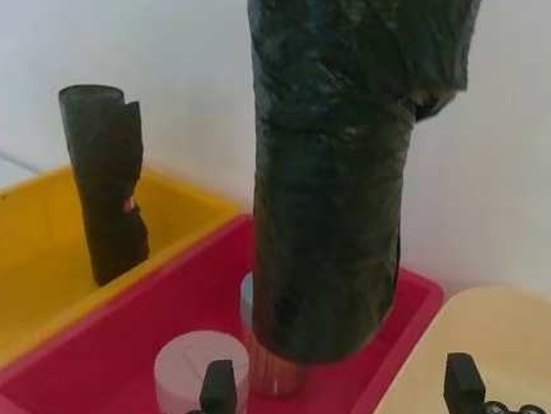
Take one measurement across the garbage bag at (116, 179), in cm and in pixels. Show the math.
Real size ≈ 4.6 cm
Edges: (77, 187), (138, 175)
Size in pixels = √((138 - 77)² + (187 - 175)²) = 62 px
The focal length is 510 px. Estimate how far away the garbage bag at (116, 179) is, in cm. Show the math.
Distance from the camera = focal length × real size / size in pixels = 510 × 4.6 / 62 = 37.8 cm
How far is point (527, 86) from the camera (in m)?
0.305
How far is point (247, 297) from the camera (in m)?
0.316
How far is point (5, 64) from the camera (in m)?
0.537
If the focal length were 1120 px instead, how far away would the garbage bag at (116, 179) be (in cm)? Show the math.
Distance from the camera = focal length × real size / size in pixels = 1120 × 4.6 / 62 = 83.1 cm
